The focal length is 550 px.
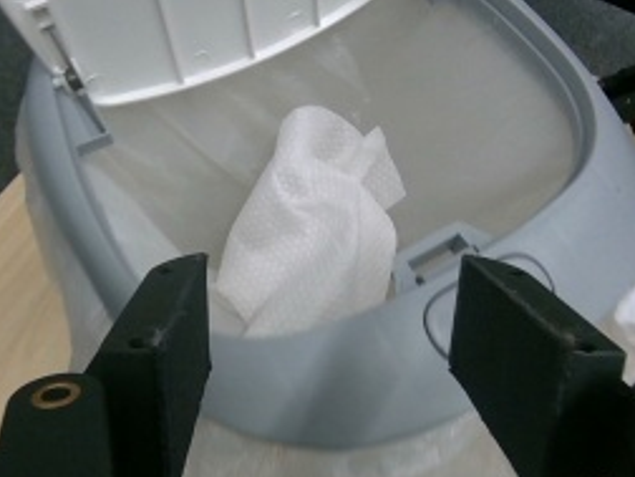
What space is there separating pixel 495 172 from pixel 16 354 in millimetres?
350

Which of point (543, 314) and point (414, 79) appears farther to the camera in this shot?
point (414, 79)

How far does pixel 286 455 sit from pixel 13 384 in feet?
1.034

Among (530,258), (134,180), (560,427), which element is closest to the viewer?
(560,427)

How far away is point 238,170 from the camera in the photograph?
0.885 feet

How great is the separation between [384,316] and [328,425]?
0.033 m

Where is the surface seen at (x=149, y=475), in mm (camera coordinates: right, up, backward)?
(-23, -32, -72)

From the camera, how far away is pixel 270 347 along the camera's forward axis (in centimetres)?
14.5

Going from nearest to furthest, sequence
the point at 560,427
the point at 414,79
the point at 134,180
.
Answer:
the point at 560,427 < the point at 134,180 < the point at 414,79

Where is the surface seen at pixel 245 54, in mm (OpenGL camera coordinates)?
(-30, 77, -230)

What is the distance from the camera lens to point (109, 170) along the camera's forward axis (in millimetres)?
200

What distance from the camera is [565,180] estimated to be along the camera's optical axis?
19.0 cm

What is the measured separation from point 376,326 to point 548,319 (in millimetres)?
74

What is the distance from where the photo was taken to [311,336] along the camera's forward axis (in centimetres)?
14.7

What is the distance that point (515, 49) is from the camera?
0.714ft

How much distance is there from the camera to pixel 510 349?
3.35 inches

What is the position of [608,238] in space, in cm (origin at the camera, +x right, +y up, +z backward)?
(8.8, 0.0, -17.1)

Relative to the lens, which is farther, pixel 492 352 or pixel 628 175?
pixel 628 175

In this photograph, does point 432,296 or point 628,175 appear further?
point 628,175

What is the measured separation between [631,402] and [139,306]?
0.222 feet

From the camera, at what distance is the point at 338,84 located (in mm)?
259

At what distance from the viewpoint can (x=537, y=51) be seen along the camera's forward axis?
8.30 inches

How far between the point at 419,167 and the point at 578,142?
0.239 ft
